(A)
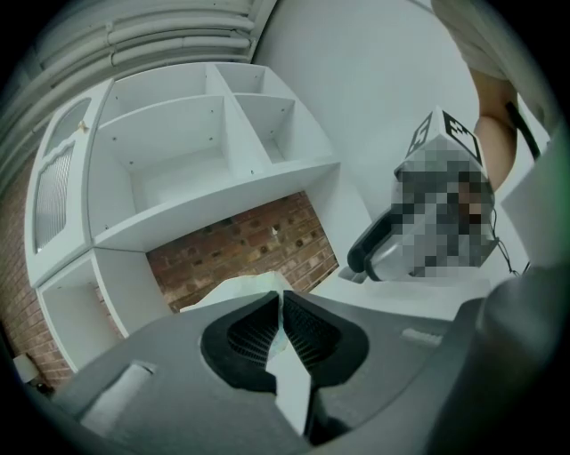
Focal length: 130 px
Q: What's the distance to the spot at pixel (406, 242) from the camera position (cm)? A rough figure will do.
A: 7cm.
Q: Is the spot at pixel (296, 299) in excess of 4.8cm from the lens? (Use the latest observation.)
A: Yes.
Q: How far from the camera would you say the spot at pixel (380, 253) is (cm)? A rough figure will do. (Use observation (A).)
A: 8cm.
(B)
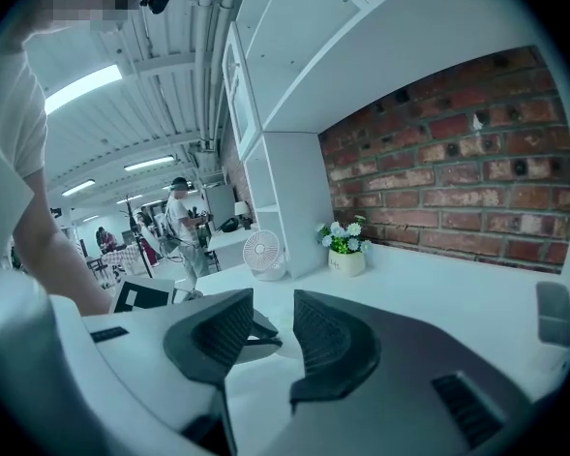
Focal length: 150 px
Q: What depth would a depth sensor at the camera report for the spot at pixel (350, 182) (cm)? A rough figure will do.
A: 54cm.
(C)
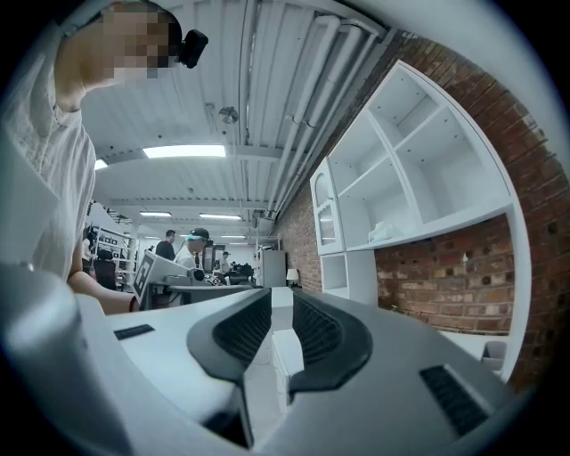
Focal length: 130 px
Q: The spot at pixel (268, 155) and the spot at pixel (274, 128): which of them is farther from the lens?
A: The spot at pixel (268, 155).
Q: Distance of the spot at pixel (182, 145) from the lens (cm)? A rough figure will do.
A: 124cm.
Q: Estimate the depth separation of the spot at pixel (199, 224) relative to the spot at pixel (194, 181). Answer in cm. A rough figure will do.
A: 160cm.
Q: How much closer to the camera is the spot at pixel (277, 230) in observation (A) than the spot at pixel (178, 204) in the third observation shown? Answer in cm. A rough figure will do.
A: 268cm.
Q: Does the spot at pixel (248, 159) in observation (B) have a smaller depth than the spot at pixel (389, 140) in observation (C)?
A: No.
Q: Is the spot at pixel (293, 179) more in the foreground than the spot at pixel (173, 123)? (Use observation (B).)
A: Yes.
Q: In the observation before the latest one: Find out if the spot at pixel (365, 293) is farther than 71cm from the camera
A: No.
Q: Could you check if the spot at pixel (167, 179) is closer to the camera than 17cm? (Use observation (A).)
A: No.
